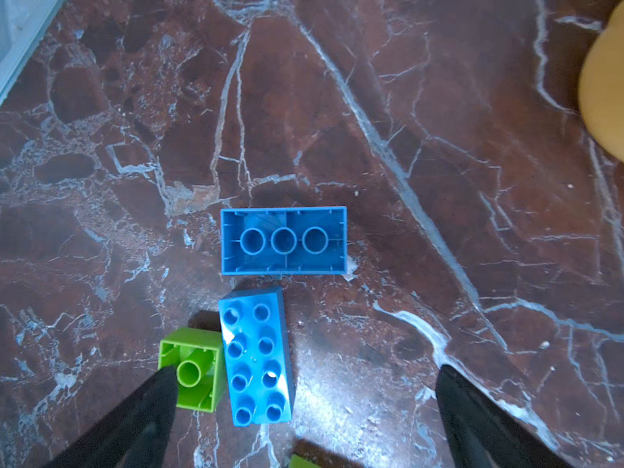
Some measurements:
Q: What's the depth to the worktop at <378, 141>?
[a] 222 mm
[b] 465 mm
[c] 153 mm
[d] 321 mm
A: [c]
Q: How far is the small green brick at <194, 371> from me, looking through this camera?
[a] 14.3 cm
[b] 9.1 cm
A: [a]
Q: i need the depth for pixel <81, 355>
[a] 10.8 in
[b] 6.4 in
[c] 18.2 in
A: [b]
